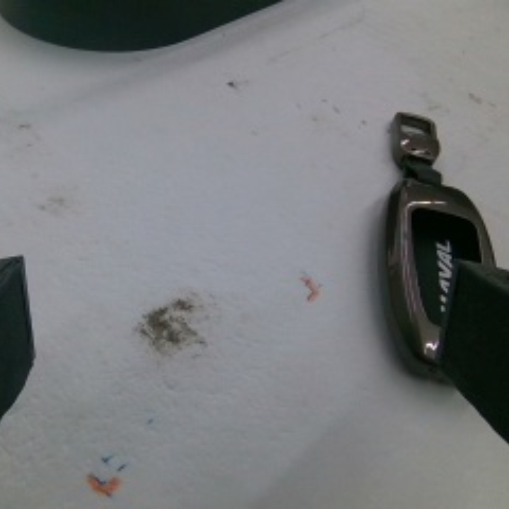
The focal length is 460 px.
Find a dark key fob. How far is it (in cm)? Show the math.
Position in the image: (437, 234)
Edge pixels: (386, 244), (489, 248)
Size in pixels = √((489 − 386)² + (248 − 244)²) = 103 px
True size ≈ 3.8 cm
Distance from the camera = focal length × true size / size in pixels = 460 × 3.8 / 103 = 17.0 cm
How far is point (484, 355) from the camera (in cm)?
8.4
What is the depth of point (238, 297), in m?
0.173
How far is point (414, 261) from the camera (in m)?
0.170
